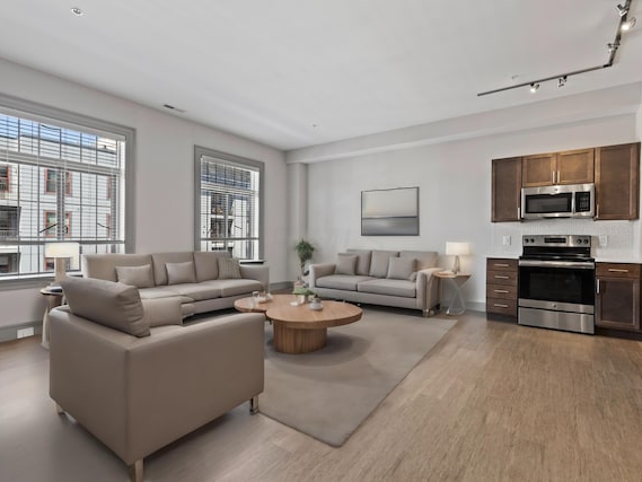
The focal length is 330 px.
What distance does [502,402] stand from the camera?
249cm

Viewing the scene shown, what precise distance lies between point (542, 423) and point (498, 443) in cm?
45

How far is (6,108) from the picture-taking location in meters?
3.68

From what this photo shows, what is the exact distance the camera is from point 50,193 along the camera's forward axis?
4.08 metres

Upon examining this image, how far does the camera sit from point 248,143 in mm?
6624

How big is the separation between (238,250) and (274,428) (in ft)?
16.1

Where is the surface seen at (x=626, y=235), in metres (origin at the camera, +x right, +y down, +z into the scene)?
(4.07, -0.08, 4.52)

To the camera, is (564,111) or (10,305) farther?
(564,111)

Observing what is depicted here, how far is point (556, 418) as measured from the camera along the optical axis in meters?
2.29

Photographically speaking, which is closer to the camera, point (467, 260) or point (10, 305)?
point (10, 305)

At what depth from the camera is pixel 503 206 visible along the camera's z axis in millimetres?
5119

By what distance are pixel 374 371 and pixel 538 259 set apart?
3130 millimetres

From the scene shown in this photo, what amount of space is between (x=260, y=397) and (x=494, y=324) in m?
3.69

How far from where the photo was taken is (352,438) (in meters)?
2.01

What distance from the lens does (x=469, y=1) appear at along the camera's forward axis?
2.74 meters

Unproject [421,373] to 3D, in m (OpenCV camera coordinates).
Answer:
(0.90, 1.19, 3.02)

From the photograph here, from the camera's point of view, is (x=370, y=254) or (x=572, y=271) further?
(x=370, y=254)

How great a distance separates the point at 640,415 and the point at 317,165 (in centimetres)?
641

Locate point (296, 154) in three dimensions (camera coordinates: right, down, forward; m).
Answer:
(-0.56, -1.95, 7.41)

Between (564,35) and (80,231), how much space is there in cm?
595

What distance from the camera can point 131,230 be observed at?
15.7 feet

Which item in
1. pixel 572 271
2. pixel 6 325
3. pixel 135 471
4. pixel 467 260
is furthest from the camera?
pixel 467 260

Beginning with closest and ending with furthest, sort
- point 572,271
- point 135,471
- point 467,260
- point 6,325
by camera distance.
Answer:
point 135,471 < point 6,325 < point 572,271 < point 467,260
